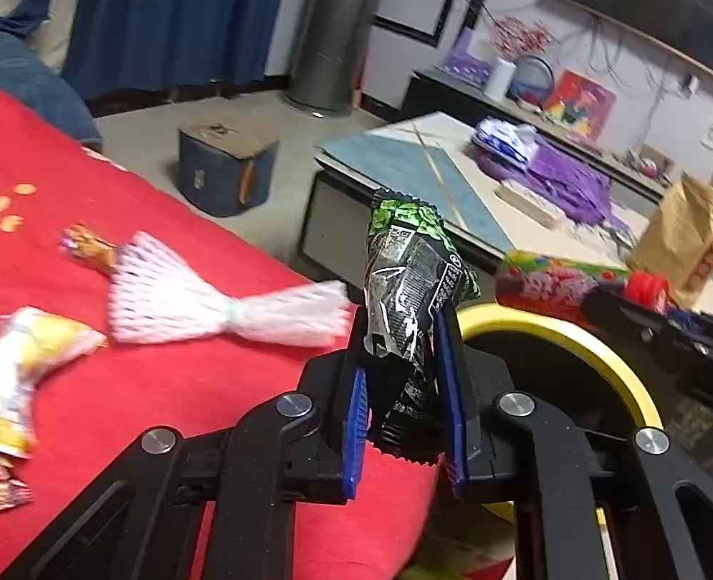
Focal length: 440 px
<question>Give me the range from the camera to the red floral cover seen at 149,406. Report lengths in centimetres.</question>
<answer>Close to 20.9 cm.</answer>
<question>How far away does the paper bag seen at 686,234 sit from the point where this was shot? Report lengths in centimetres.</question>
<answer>69.4 cm, roughly.</answer>
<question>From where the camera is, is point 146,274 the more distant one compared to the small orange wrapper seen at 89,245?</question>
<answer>no</answer>
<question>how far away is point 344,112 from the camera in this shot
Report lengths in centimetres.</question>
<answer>The camera is 236.0 cm from point 344,112.</answer>
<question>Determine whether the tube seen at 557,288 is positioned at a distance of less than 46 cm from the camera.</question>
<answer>yes</answer>
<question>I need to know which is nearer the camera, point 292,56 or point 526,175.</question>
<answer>That's point 526,175.</answer>
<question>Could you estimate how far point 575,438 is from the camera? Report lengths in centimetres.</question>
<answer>The depth is 6.9 cm.</answer>
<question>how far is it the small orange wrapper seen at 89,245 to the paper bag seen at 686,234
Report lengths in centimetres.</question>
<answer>roughly 94.5 cm</answer>
